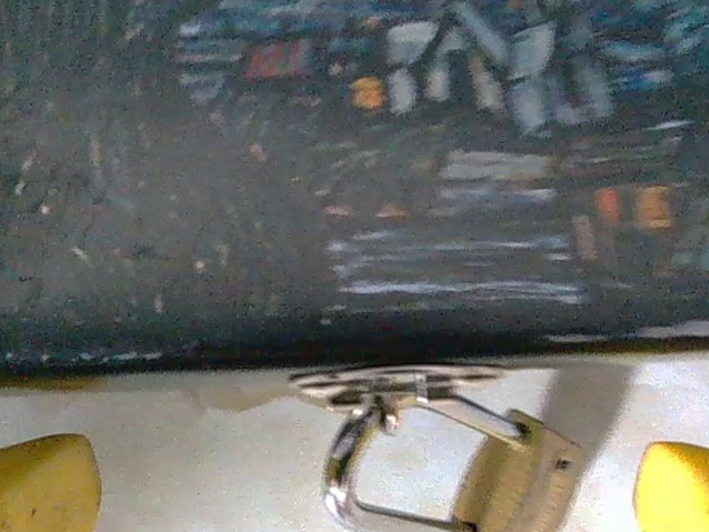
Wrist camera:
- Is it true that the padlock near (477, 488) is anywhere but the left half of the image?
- Yes
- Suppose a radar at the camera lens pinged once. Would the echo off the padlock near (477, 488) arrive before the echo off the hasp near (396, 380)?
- No
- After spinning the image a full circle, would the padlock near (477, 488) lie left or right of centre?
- Right
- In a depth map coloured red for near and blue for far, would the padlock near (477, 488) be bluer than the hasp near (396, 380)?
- Yes
